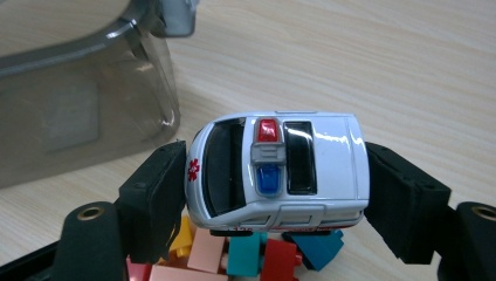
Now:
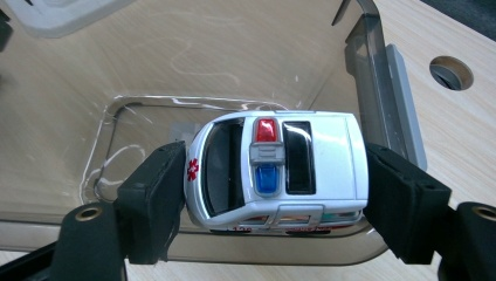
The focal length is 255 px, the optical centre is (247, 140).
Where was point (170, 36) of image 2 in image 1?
[39, 24]
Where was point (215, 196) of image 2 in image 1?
moved
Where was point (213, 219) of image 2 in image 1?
moved
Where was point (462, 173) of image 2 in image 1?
[328, 56]
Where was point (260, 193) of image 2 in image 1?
moved
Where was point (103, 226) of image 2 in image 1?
on the gripper
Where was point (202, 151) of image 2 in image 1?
moved
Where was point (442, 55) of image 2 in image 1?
out of view
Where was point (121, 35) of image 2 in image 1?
out of view
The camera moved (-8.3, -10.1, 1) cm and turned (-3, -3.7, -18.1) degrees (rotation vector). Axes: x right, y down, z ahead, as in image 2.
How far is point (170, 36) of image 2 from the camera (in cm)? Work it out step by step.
In image 1: (39, 24)
Lens distortion: small
With the camera's turn undone = (39, 24) rotated by (3, 3.7, 18.1) degrees = (106, -43)
Parallax in y = -43 - 36 = -79 px
Pixels from centre = -43 - 140 = -183 px
Depth = (focal length · move down - pixels from centre · move ahead) / parallax = (255 · (-10.1) - (-183) · 1) / (-79) = (-2575.5 - (-183)) / (-79) = -2392.5 / (-79) = 30.3 cm
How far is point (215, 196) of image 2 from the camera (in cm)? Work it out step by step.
In image 1: it moved, so can't triangulate
Depth ≈ 8.4 cm
